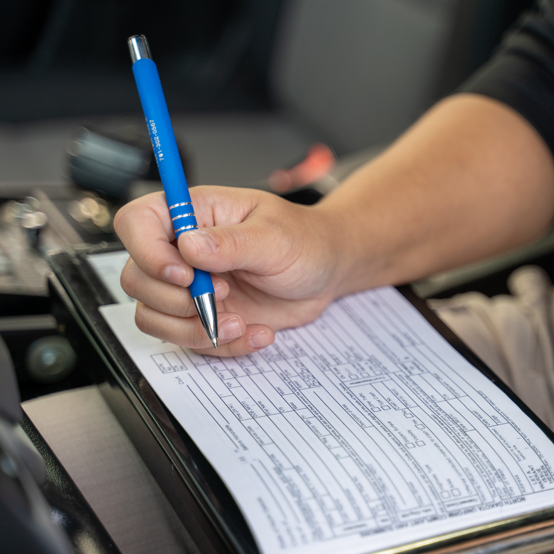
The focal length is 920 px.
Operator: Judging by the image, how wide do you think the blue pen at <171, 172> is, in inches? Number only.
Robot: 0.3
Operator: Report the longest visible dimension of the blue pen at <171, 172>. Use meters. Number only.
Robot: 0.135
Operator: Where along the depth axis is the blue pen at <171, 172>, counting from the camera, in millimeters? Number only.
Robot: 383
